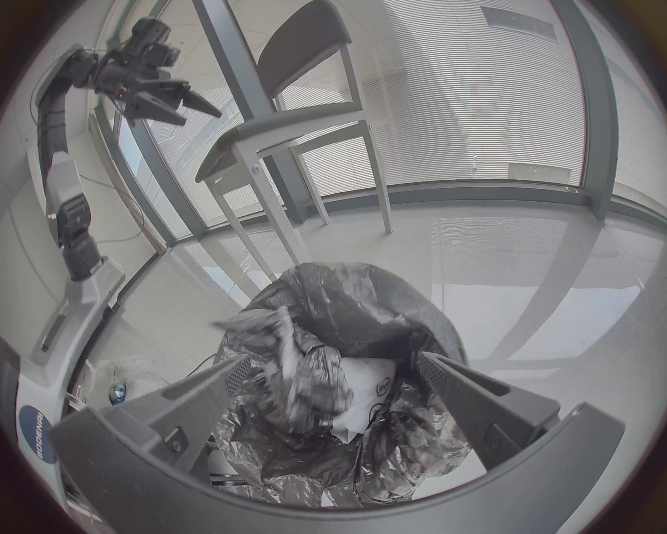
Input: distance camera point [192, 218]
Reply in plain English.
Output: The distance between the lens and point [192, 218] is 156.1 cm.
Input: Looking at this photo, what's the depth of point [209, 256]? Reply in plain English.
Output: In camera coordinates, point [209, 256] has a depth of 114.7 cm.
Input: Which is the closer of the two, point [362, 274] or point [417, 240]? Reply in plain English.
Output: Between point [362, 274] and point [417, 240], the one more in the foreground is point [362, 274].
